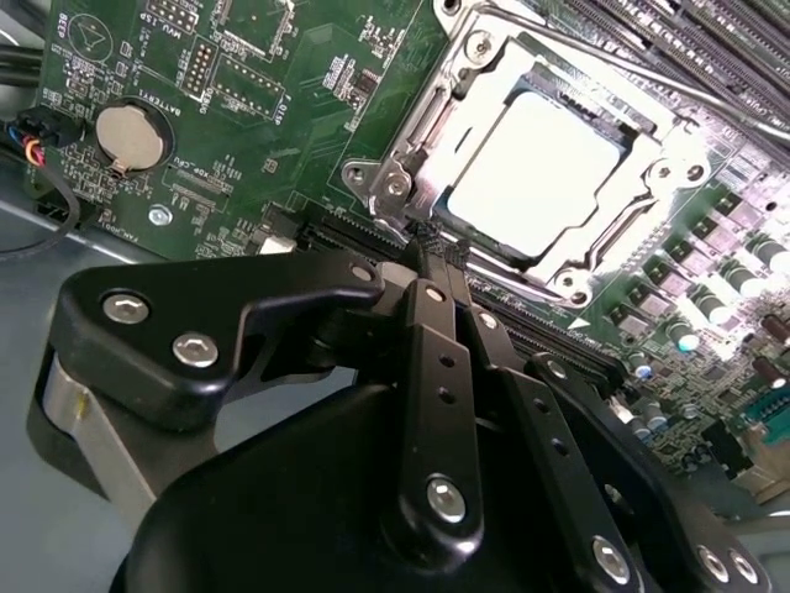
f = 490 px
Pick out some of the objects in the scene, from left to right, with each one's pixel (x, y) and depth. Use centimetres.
- black cable connector: [52, 127]; 14.1 cm
- silver screw: [125, 309]; 7.3 cm
- silver screw: [159, 215]; 16.8 cm
- silver screw: [195, 350]; 7.2 cm
- green motherboard: [264, 104]; 14.8 cm
- silver screw: [398, 184]; 15.5 cm
- silver screw: [443, 497]; 6.3 cm
- silver screw: [479, 46]; 13.3 cm
- silver screw: [609, 559]; 6.4 cm
- silver capacitor: [653, 416]; 20.6 cm
- silver screw: [711, 562]; 7.7 cm
- silver capacitor: [740, 278]; 17.1 cm
- silver screw: [742, 565]; 8.0 cm
- silver capacitor: [772, 253]; 16.4 cm

